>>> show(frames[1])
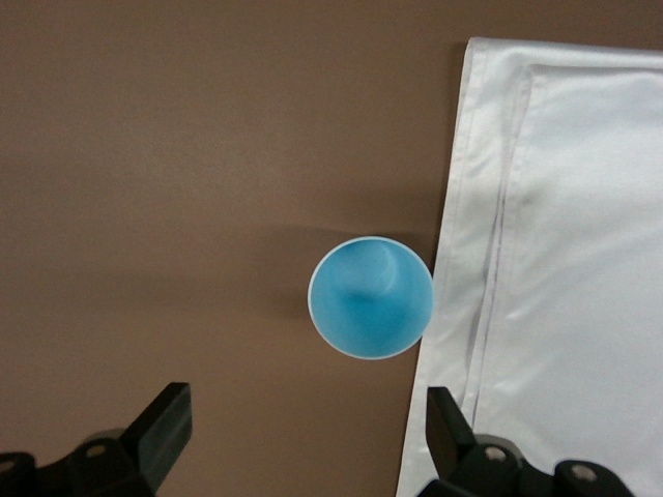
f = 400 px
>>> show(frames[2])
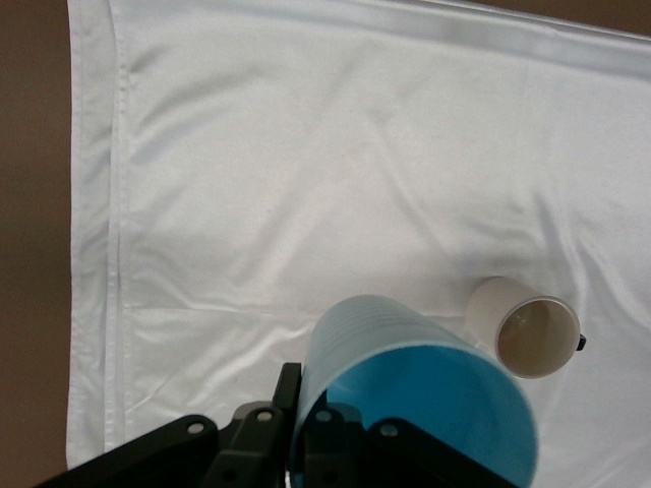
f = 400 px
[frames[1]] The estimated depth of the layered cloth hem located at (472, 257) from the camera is 0.32 m.
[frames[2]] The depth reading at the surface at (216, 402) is 0.49 m.
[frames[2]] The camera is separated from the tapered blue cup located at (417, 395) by 0.20 m.
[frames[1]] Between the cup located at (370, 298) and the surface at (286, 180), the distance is 0.11 m.
